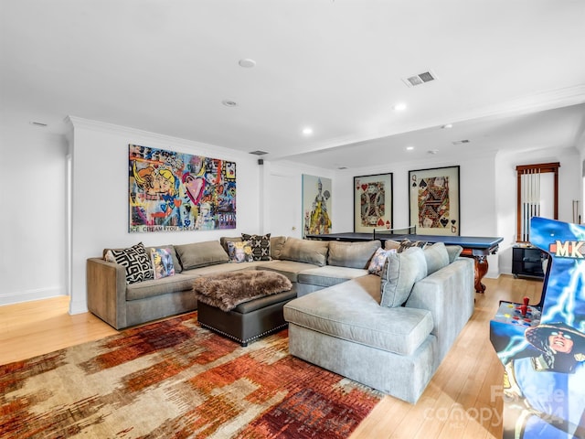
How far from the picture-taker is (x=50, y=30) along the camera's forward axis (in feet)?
6.57

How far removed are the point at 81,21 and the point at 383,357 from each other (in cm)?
296

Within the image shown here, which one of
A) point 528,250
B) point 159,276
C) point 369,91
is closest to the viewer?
point 369,91

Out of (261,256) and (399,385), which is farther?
(261,256)

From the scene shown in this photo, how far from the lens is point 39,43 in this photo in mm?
2137

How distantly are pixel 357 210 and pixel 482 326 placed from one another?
4.79 meters

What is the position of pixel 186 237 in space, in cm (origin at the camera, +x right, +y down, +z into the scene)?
(-172, 29, 478)

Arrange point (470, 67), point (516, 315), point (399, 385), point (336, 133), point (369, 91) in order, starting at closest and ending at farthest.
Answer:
point (516, 315) → point (399, 385) → point (470, 67) → point (369, 91) → point (336, 133)

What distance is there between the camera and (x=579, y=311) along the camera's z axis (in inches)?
49.9

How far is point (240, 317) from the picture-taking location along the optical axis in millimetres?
2713

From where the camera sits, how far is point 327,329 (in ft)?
7.20

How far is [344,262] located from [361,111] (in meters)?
1.97

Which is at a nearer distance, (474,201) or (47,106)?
(47,106)

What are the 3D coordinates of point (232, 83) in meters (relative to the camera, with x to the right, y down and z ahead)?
(-0.57, -1.28, 2.80)

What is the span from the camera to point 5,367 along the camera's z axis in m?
2.41

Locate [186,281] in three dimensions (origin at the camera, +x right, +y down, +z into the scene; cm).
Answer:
(-133, 78, 374)

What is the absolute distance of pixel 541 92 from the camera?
2959 millimetres

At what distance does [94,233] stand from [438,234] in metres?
6.31

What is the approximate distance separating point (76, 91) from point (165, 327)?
2.58 metres

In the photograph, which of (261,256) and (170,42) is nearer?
(170,42)

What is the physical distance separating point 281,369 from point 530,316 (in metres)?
1.67

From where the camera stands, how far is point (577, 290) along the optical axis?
50.4 inches

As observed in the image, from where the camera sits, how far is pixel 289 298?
10.2ft
